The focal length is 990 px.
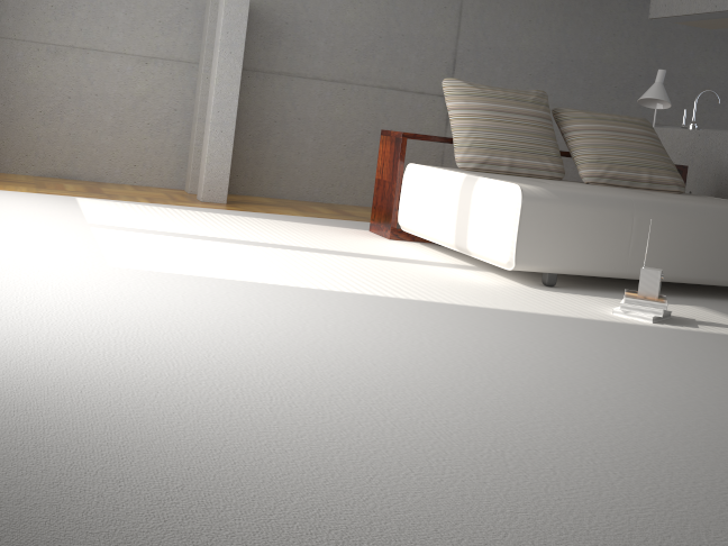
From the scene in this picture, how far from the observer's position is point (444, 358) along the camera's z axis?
331 centimetres

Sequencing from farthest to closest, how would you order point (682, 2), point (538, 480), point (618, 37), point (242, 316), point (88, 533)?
point (618, 37), point (682, 2), point (242, 316), point (538, 480), point (88, 533)

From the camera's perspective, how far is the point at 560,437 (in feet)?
8.54

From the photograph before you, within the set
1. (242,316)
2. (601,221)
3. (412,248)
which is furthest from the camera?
(412,248)

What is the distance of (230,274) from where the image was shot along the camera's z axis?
4426 mm

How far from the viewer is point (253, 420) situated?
2.41 meters

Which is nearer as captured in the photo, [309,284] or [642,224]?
[309,284]

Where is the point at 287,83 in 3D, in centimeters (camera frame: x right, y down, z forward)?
(-68, -166, 859)

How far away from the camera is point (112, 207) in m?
6.48

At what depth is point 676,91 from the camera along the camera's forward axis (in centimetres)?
993

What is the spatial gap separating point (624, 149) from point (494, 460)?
4716 millimetres

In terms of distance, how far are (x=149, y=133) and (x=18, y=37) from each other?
1.31 meters

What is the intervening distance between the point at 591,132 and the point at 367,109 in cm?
269

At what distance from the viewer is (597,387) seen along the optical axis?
126 inches

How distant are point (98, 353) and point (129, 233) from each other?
2.62m

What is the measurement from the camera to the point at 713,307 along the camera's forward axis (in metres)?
5.32

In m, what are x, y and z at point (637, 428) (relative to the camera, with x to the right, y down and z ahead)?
(0.74, 0.41, 2.78)

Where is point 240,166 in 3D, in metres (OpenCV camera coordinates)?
(-1.07, -0.92, 8.60)

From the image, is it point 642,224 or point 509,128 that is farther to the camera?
point 509,128

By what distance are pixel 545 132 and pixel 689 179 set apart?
208 centimetres

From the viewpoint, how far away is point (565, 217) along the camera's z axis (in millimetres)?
5159

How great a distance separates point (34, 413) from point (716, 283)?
14.0 ft

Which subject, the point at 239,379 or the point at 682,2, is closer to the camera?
the point at 239,379
